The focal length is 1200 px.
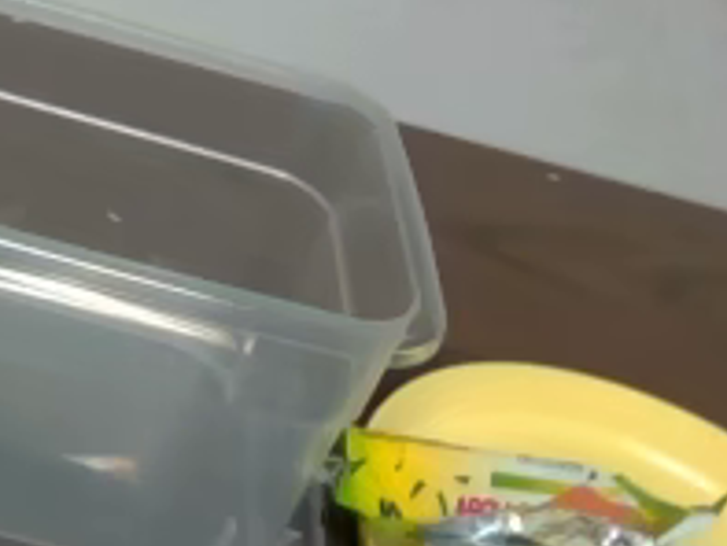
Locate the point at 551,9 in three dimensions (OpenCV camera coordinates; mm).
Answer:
(86, -128, 611)

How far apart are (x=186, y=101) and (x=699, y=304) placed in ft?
0.967

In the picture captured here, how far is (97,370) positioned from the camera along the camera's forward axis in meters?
0.280

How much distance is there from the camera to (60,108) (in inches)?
14.81

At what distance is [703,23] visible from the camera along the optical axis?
62.5 cm

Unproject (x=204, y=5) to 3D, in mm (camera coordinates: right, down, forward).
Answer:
(-79, -132, 587)

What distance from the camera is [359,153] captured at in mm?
352

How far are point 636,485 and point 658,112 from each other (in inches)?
10.68

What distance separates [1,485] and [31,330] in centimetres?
5.7

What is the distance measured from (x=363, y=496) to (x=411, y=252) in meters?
0.075

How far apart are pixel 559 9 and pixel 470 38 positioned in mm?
43

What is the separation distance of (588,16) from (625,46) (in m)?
0.025

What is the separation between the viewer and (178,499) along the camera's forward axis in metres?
0.313

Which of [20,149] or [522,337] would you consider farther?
[522,337]

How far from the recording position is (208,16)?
0.591 m

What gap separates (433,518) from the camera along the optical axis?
0.341 m

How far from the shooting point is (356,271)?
0.326m

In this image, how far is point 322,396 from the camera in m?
0.282

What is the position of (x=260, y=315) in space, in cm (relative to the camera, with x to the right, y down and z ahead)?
(-2.3, 0.9, 26.2)

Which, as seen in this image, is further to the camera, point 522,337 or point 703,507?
point 522,337
